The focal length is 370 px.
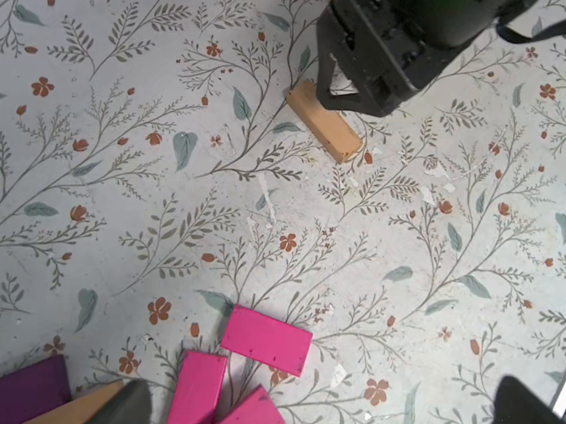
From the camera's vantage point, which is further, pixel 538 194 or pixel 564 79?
pixel 564 79

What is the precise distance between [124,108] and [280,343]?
218 millimetres

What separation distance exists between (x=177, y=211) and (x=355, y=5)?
19.5cm

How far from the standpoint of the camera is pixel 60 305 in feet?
0.920

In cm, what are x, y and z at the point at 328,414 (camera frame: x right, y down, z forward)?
(3.4, 13.4, 27.1)

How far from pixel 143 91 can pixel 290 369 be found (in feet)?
0.795

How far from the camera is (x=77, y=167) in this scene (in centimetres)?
30.5

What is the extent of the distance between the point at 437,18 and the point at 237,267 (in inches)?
8.19

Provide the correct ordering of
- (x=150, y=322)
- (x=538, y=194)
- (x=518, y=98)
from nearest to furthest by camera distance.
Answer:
(x=150, y=322)
(x=538, y=194)
(x=518, y=98)

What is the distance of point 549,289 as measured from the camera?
0.302 meters

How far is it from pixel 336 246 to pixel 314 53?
176 millimetres

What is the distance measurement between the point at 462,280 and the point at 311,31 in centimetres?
25.7

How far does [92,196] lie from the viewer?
0.300 m

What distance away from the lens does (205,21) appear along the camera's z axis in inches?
13.70

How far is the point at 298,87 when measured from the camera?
322 mm

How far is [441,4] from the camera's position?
165mm

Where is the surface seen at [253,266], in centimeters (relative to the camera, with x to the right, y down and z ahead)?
(-2.1, 3.9, 29.4)

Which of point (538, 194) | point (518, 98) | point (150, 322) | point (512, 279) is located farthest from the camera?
point (518, 98)

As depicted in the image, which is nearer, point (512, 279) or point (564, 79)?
point (512, 279)

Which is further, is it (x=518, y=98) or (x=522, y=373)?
(x=518, y=98)

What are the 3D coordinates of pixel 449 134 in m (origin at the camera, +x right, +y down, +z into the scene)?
(0.158, -0.069, 0.334)

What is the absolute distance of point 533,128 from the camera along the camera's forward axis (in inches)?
13.46

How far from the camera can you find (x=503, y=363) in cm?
28.6
